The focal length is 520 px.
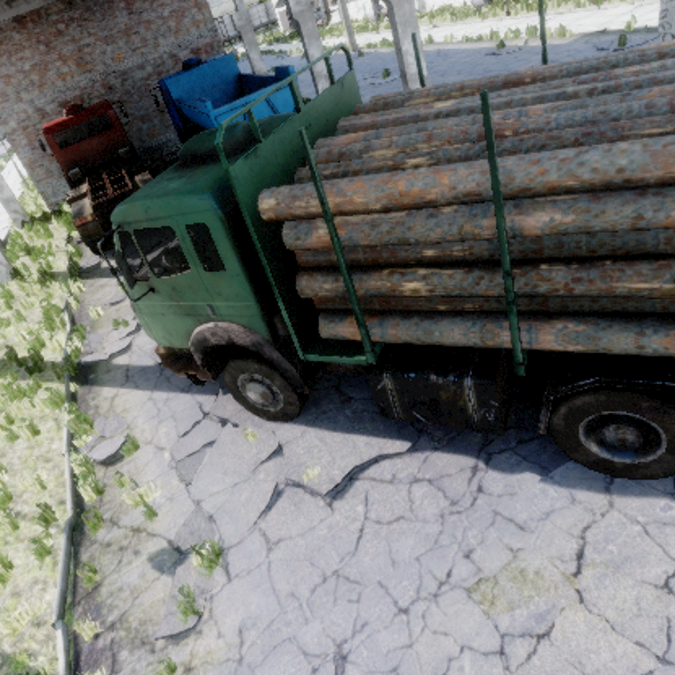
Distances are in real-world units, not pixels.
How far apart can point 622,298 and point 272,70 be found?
1545 inches

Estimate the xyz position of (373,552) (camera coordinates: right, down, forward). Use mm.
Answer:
(342, 2278, 5879)

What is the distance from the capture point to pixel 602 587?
16.6ft

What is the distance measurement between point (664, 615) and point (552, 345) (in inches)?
93.8

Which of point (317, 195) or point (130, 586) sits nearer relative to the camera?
point (317, 195)

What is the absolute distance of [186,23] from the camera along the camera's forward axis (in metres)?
21.8

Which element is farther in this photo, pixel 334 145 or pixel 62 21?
pixel 62 21

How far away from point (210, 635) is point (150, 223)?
180 inches

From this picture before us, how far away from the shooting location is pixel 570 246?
430 cm

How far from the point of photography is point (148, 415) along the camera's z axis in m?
8.74

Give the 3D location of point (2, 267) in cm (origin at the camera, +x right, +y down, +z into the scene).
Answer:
(-1122, -235, 1614)

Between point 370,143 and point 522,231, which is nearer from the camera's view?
point 522,231

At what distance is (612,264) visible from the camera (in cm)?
421

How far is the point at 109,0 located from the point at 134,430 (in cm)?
2061

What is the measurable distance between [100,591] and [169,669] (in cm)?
157

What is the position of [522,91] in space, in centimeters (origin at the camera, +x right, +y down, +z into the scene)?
(186, -252, 535)

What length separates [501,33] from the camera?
24758 mm

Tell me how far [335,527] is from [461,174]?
4.17m

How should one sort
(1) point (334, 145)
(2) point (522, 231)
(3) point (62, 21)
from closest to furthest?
(2) point (522, 231)
(1) point (334, 145)
(3) point (62, 21)

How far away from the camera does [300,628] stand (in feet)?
17.8

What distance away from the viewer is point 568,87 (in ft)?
16.9

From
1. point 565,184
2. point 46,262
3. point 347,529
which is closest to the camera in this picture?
point 565,184

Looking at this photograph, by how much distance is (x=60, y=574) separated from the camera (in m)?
6.45
